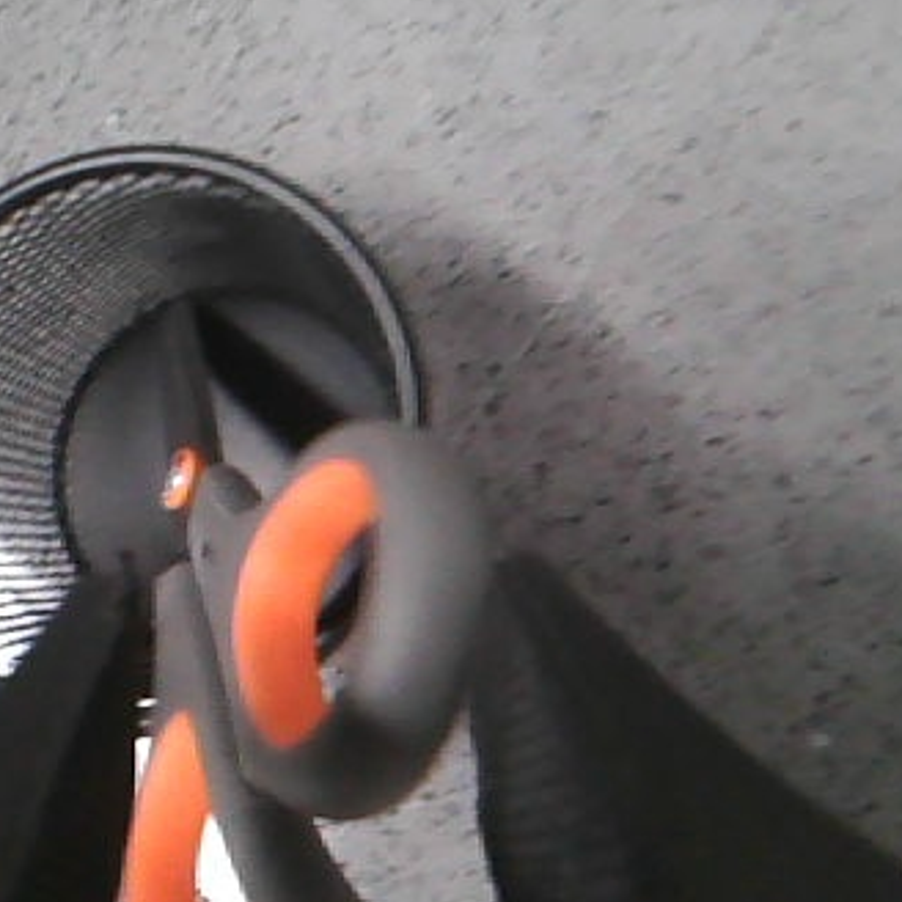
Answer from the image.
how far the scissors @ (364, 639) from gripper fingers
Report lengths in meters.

0.008 m

